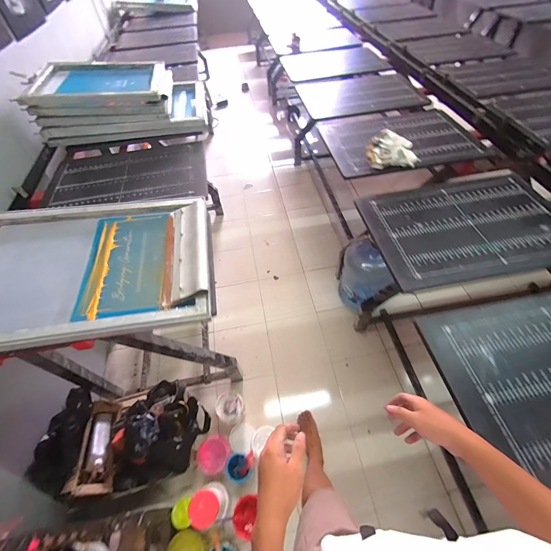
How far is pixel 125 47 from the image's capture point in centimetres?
210.7

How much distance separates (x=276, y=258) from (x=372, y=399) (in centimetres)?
96.7

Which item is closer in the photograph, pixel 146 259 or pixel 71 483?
pixel 146 259

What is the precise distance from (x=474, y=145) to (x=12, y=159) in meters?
1.709

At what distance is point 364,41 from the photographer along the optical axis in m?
2.012

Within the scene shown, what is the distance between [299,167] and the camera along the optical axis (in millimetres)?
2376

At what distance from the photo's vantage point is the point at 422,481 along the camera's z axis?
1.089 metres

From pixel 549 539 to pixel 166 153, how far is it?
1397 millimetres

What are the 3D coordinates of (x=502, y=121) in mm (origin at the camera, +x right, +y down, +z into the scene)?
(927, -628, 1147)

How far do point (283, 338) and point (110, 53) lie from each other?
2.370 meters

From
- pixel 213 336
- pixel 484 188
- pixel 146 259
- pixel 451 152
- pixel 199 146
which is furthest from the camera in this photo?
pixel 213 336

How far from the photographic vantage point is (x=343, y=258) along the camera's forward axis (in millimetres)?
1431

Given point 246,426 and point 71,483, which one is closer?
point 71,483

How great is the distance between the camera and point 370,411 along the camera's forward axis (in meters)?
1.284

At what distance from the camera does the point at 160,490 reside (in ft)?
3.866

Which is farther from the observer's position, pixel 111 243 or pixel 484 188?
pixel 484 188

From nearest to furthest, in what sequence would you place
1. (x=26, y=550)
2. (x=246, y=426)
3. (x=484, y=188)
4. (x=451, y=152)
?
(x=26, y=550) < (x=484, y=188) < (x=451, y=152) < (x=246, y=426)

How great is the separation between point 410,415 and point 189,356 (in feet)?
2.674

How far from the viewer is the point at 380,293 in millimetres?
1271

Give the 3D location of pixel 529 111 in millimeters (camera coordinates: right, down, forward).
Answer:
(1024, -661, 1134)

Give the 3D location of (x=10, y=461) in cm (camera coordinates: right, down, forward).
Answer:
(-85.6, 60.1, 91.8)

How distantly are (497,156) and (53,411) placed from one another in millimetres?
1961

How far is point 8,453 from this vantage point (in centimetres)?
91.9
